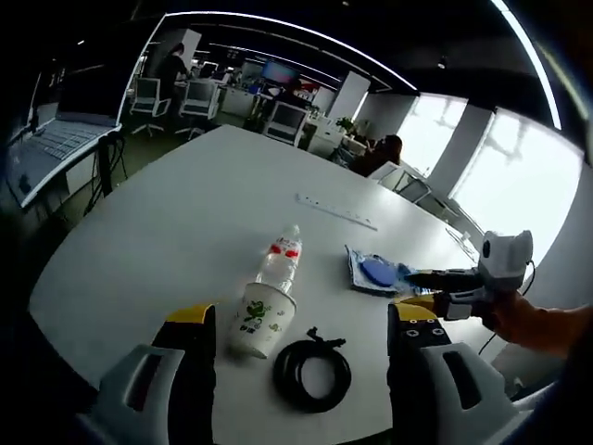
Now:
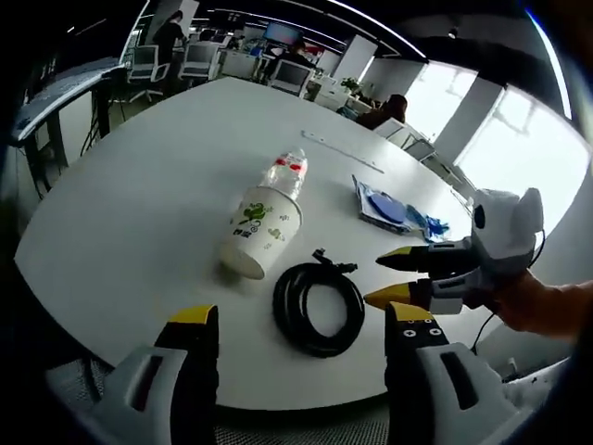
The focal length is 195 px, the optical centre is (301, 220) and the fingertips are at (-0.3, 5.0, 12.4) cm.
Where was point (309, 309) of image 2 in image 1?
[303, 378]
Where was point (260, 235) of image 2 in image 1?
[262, 331]
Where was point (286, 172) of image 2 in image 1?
[282, 260]
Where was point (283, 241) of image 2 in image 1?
[280, 331]
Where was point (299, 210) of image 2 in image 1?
[294, 302]
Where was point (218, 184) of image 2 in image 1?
[219, 268]
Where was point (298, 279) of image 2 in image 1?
[294, 355]
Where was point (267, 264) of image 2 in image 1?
[268, 351]
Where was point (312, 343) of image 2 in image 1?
[306, 403]
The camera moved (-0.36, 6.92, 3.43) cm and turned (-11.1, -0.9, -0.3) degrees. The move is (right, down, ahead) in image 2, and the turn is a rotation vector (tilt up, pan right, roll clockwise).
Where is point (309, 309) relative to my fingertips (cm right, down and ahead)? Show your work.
In image 1: (303, 378)
Lens distortion: too large to triangulate
Depth ≈ 19.7 cm
Right of the camera ≈ 0.8 cm
Down from the camera ≈ 9.7 cm
From the fingertips = (right, down, depth) − fingertips = (0.8, 9.7, 19.7) − (-0.3, 5.0, 12.4) = (1.1, 4.7, 7.3) cm
Between the fingers? no
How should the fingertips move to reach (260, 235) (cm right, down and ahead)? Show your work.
In image 1: (262, 331)
Lens distortion: too large to triangulate
Depth ≈ 17.0 cm
Right of the camera = (x − centre x) × depth ÷ focal length = (260 − 301) × 17.0 ÷ 195 = -3.6 cm
Down from the camera = (y − centre y) × depth ÷ focal length = (235 − 220) × 17.0 ÷ 195 = 1.3 cm
From the fingertips = (right, down, depth) − fingertips = (-3.6, 1.3, 17.0) − (-0.3, 5.0, 12.4) = (-3.3, -3.7, 4.6) cm
Between the fingers? no
